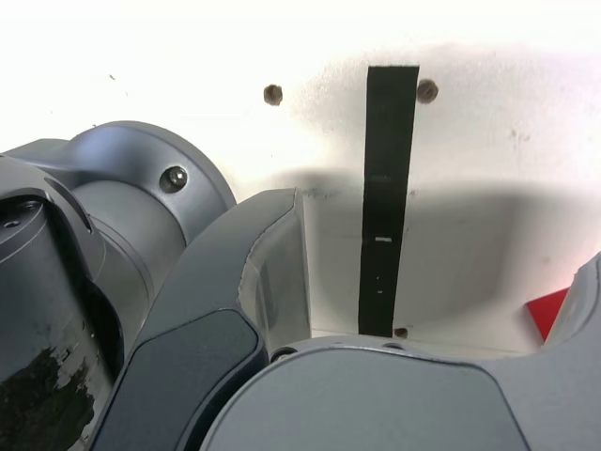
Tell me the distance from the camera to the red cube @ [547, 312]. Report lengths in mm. 187
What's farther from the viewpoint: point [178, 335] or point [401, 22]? point [401, 22]
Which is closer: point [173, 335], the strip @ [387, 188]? point [173, 335]
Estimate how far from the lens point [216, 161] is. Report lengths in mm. 182
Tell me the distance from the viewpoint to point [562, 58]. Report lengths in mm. 134
